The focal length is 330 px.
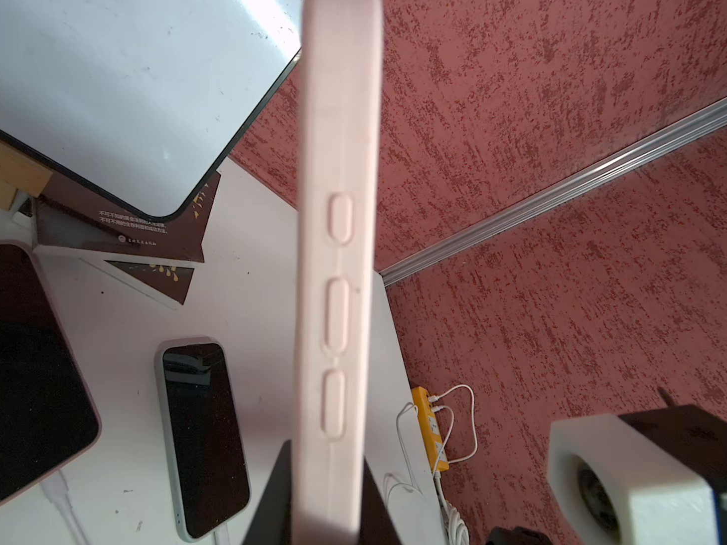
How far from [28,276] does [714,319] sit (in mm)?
941

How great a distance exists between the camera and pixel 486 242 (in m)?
0.892

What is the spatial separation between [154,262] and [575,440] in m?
0.329

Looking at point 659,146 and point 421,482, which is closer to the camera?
point 421,482

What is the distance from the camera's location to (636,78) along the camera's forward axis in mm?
627

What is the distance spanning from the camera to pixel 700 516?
0.093 metres

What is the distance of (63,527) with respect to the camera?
0.192 meters

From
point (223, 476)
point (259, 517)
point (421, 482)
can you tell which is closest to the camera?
point (259, 517)

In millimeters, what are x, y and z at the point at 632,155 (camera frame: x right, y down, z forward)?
(550, -230, 772)

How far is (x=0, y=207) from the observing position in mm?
217

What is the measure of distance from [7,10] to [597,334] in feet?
2.949

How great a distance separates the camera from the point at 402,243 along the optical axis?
89.2 centimetres

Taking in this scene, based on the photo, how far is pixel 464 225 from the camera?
2.906ft

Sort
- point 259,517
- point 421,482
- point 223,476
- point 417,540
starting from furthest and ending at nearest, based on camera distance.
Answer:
point 421,482 → point 417,540 → point 223,476 → point 259,517

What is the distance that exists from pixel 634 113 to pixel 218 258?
790 mm

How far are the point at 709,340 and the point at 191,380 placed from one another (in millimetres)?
815

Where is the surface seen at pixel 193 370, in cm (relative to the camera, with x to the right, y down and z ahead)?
(-16.5, 8.9, 30.7)

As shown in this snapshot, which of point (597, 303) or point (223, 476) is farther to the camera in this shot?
point (597, 303)

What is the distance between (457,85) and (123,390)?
0.579 meters

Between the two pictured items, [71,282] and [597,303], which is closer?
[71,282]

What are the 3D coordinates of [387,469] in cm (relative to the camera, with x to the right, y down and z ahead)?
(3.6, 30.2, 56.9)

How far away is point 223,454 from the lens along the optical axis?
30.5cm

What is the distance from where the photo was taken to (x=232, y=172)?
0.497 m
